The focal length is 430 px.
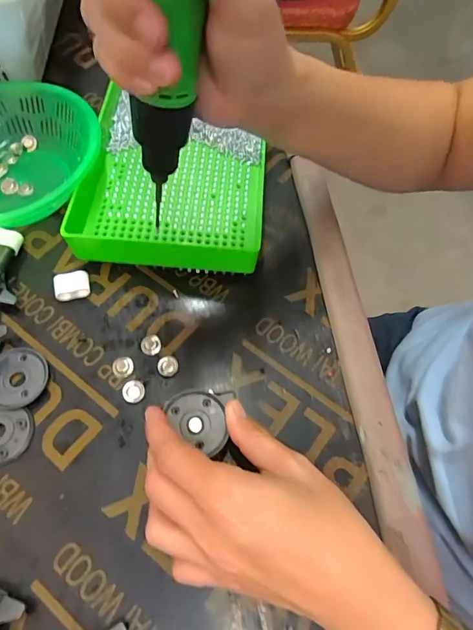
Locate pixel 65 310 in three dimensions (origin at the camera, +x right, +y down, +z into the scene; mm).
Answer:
(-131, -3, 329)

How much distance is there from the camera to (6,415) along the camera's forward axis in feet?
0.930

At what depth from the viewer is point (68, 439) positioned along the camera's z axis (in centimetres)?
28.3

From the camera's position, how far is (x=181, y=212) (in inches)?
14.27

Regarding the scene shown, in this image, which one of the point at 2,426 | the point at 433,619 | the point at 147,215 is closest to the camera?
the point at 433,619

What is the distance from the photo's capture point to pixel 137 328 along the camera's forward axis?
12.74 inches

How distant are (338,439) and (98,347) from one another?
183 millimetres

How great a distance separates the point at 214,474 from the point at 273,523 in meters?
0.036

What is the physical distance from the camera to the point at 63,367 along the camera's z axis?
1.007ft

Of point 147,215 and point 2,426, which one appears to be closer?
point 2,426

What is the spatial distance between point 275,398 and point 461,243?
1.305 meters

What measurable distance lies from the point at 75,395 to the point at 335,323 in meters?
0.197

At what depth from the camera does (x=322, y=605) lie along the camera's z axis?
0.652ft

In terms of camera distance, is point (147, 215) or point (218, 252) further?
point (147, 215)

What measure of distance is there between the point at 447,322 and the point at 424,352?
0.153ft

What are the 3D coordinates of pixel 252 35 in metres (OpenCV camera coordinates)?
(0.007, -0.117, 0.178)

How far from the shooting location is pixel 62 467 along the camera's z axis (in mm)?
276

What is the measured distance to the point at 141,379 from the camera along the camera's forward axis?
0.304m

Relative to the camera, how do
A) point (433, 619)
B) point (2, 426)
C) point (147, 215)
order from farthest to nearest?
point (147, 215) > point (2, 426) > point (433, 619)

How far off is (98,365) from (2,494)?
9.8 cm

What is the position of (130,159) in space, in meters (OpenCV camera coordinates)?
(-0.096, -0.141, 0.387)

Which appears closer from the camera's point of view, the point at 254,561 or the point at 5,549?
the point at 254,561

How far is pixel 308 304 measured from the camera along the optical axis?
0.339 m
